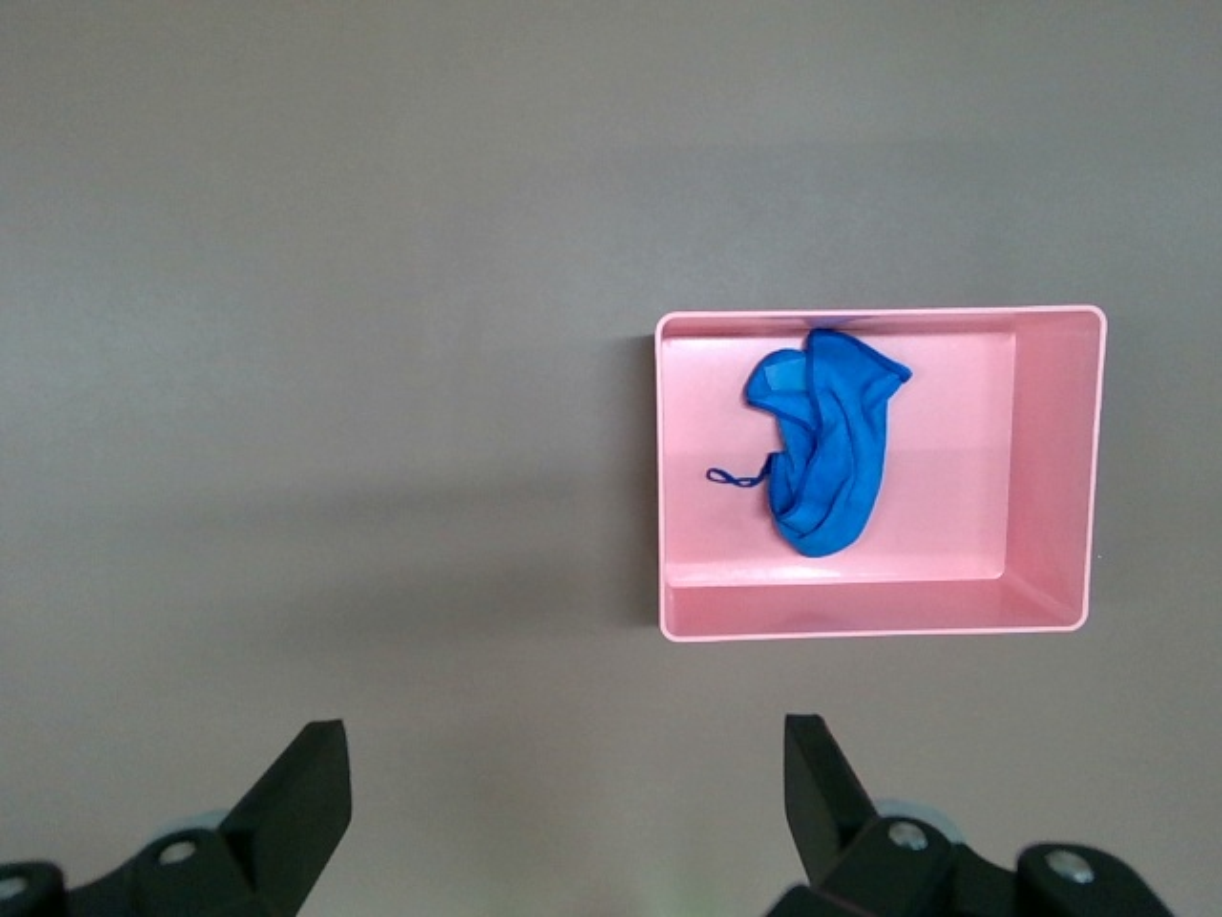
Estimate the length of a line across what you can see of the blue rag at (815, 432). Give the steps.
Real size ≈ 16.5 cm
Opposite edges: (775, 523), (856, 341)
Size in pixels = √((856 − 775)² + (523 − 341)²) = 199 px
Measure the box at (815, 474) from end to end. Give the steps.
Real size ≈ 33.3 cm
Opposite edges: (659, 477), (1095, 469)
Size in pixels = √((1095 − 659)² + (477 − 469)²) = 436 px
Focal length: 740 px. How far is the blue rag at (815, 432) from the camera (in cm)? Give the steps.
Depth = focal length × real size ÷ size in pixels = 740 × 16.5 ÷ 199 = 61.4 cm
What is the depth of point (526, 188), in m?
0.602
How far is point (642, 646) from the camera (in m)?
0.657
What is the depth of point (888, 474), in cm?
63.7
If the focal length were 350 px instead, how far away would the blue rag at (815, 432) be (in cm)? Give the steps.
Depth = focal length × real size ÷ size in pixels = 350 × 16.5 ÷ 199 = 29.0 cm
